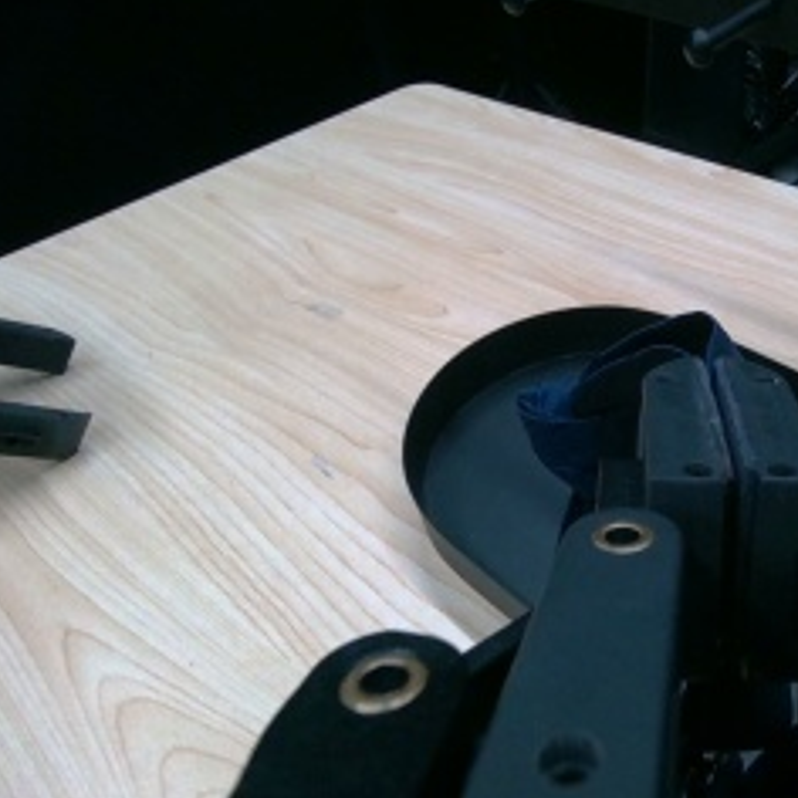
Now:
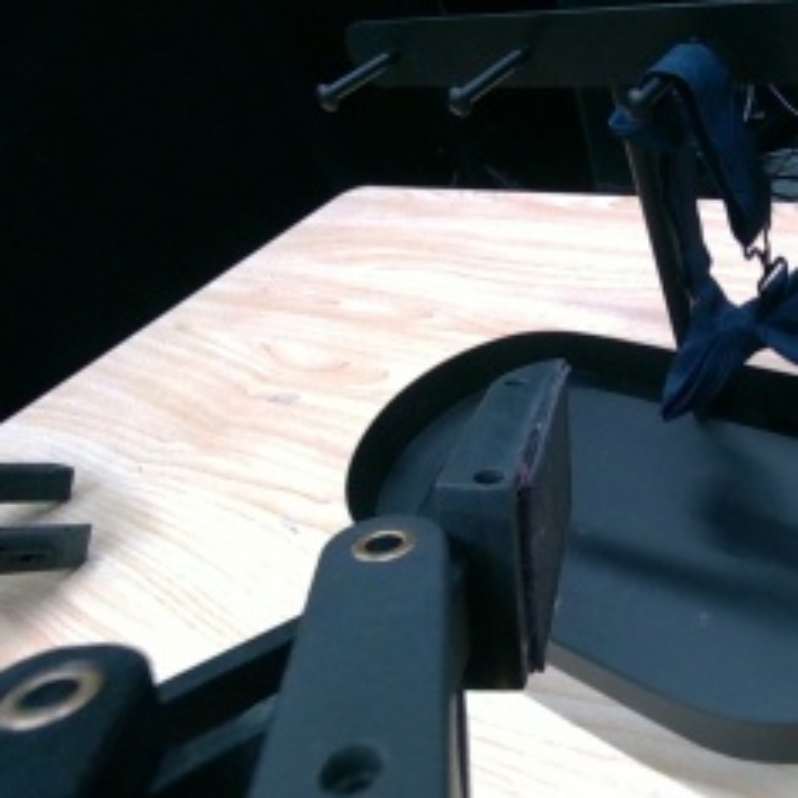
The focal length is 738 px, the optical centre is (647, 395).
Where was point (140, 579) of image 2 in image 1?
[139, 490]
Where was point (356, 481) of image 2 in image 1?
[414, 434]
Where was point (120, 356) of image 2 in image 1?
[136, 214]
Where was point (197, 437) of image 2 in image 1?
[220, 333]
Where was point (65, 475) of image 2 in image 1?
[66, 345]
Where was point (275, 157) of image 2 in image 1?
[323, 22]
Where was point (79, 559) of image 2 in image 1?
[70, 451]
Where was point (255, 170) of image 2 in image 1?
[299, 32]
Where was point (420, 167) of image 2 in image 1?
[470, 69]
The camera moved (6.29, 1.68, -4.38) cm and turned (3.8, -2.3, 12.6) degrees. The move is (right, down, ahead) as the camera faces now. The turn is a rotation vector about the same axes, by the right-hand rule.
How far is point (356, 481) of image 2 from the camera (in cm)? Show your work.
In image 1: (414, 434)
Lens distortion: small
With the camera's turn undone = (414, 434) rotated by (-3.8, 2.3, -12.6) degrees = (464, 529)
Parallax in x = 464 - 356 = 108 px
Pixels from centre = 464 - 647 = -183 px
Depth = (focal length * move right - pixels from centre * move ahead) / parallax = (738 * 6.29 - (-183) * (-4.38)) / 108 = (4642.02 - 801.54) / 108 = 3840.48 / 108 = 35.6 cm
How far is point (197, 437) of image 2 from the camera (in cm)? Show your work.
In image 1: (220, 333)
Lens distortion: small
With the camera's turn undone = (220, 333) rotated by (-3.8, 2.3, -12.6) degrees = (260, 472)
Parallax in x = 260 - 197 = 63 px
Pixels from centre = 260 - 647 = -387 px
Depth = (focal length * move right - pixels from centre * move ahead) / parallax = (738 * 6.29 - (-387) * (-4.38)) / 63 = (4642.02 - 1695.06) / 63 = 2946.96 / 63 = 46.8 cm
